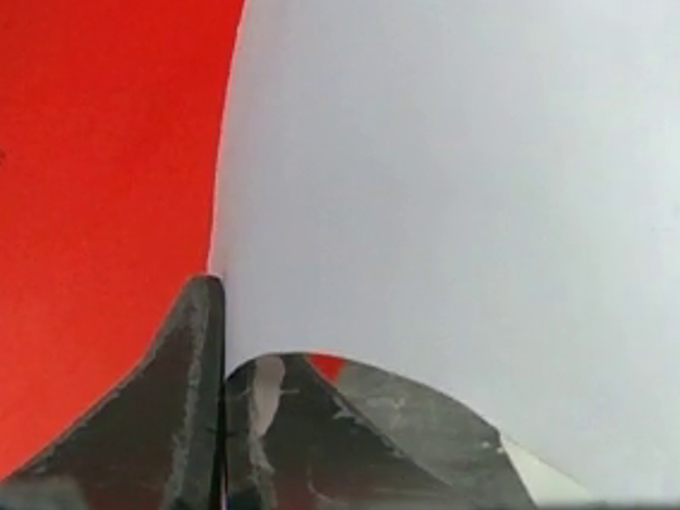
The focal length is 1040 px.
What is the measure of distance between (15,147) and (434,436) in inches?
8.90

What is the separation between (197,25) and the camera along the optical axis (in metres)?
0.47

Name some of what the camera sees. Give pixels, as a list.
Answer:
- files [549, 120]

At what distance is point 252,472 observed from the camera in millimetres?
81

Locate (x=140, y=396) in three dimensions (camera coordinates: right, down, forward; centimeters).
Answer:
(-1.9, 1.3, 9.8)

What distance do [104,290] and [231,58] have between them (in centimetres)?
12.0

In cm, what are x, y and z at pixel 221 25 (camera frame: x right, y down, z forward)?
(-5.5, -10.6, 46.8)

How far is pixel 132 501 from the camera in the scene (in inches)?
2.89

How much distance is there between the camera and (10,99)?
17.50 inches

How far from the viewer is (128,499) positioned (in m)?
0.07

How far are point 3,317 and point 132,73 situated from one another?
4.80 inches

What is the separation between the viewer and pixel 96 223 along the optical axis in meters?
0.44

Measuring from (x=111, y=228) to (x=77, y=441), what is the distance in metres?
0.37

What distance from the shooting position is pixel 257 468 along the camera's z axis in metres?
0.08

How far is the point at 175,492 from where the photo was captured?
0.251ft
